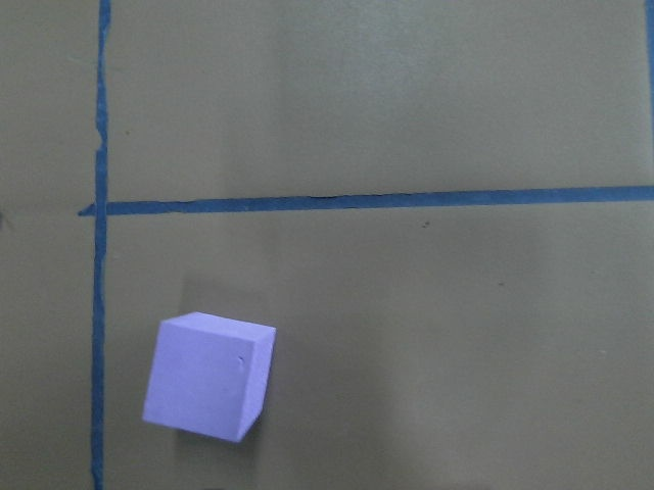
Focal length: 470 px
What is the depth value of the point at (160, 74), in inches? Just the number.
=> 14.2
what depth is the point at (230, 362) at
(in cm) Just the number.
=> 28.0
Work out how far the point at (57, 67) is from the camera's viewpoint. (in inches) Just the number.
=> 14.5
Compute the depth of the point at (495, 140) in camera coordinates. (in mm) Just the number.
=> 333
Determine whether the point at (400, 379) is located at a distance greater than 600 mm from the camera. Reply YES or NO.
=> NO
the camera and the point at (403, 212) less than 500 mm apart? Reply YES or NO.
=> YES
